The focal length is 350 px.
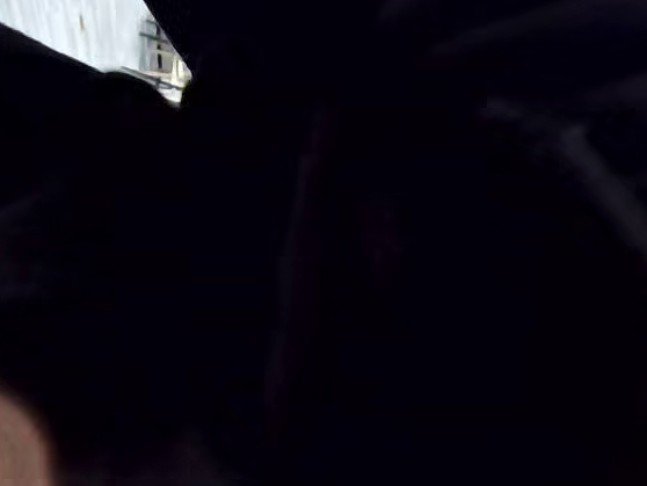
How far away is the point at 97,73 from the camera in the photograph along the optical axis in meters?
0.09

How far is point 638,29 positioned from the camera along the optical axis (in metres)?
0.04

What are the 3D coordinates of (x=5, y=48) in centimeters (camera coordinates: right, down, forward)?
(-6.3, -3.8, 7.4)

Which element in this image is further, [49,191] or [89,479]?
[49,191]

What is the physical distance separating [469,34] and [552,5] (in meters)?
0.01

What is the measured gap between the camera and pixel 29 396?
1.95 inches

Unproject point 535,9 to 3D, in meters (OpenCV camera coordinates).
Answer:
(0.031, -0.034, 0.050)

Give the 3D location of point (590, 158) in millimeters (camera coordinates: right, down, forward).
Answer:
(41, -13, 51)

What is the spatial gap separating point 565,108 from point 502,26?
16 mm

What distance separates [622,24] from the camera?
45 mm

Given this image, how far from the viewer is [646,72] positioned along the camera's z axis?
0.05 m

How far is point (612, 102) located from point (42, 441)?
0.305 ft

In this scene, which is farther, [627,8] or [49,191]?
[49,191]

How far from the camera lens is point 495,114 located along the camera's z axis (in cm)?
6.0

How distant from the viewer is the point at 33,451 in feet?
0.16

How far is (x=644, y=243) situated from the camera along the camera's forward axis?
1.82 inches

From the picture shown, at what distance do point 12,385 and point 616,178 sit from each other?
86 millimetres

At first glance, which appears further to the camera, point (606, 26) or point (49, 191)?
point (49, 191)

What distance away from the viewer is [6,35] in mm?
83

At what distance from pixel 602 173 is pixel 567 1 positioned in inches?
0.96
